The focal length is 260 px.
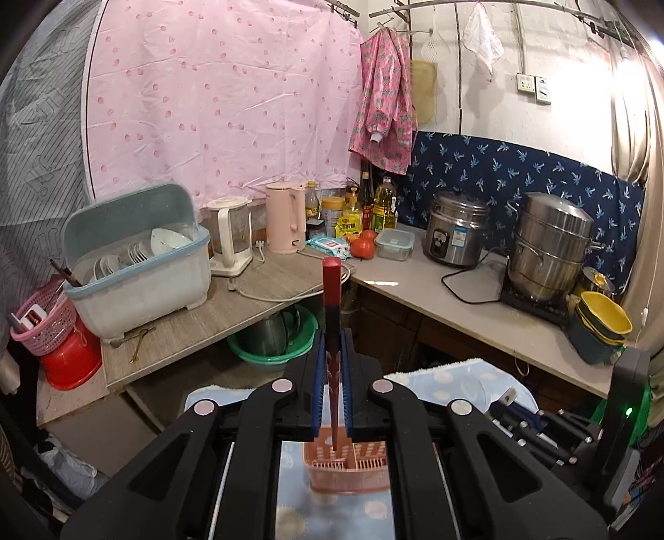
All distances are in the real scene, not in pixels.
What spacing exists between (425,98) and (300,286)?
1.15m

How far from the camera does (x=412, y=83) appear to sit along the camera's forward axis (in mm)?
1051

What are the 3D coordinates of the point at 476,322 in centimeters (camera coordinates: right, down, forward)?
(41.0, 15.2, 63.5)

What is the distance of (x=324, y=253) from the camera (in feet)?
3.08

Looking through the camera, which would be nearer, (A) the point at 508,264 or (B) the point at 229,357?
(A) the point at 508,264

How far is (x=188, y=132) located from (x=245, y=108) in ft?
0.75

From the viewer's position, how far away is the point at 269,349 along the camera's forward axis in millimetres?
866

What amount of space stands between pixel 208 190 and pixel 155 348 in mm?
530

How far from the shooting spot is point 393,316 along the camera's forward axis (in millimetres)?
952

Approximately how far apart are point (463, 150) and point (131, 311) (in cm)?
133.6

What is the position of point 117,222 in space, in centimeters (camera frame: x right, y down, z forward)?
(-59.8, -13.0, 51.2)

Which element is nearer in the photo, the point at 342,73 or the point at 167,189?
the point at 167,189

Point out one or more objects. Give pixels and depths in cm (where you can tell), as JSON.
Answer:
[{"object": "red chopstick", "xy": [332, 299]}, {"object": "blue patterned cloth", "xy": [448, 376], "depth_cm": 50.9}, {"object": "grey counter", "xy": [257, 290], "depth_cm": 70.4}, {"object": "pink utensil basket", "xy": [346, 472], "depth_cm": 22.5}]

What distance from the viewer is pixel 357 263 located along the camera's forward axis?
0.95 meters

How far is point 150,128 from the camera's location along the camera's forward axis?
520 millimetres

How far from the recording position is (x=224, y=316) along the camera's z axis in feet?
1.95

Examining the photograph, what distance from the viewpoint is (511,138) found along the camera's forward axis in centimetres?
85.3

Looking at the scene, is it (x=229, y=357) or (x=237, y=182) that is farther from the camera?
(x=229, y=357)
